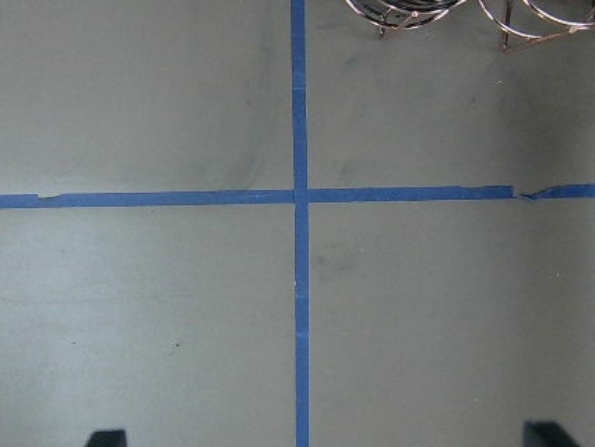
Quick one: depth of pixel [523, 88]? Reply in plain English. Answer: Pixel [523, 88] sits about 0.461 m away.
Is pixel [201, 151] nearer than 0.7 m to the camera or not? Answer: yes
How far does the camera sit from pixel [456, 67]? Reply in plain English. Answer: About 0.457 m.
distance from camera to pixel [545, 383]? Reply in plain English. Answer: Its depth is about 0.494 m.
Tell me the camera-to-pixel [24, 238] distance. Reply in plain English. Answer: Close to 0.465 m.
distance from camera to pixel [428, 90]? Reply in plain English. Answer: The depth is 0.459 m.
